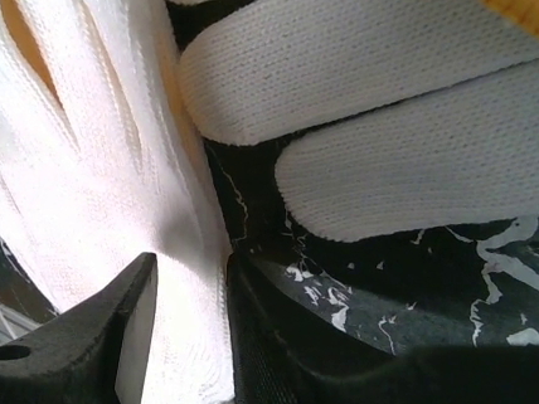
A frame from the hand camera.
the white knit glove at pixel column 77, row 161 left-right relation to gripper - left
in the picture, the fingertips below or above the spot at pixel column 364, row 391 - above
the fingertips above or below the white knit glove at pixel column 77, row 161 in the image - below
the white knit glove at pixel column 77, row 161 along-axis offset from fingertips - 25 mm
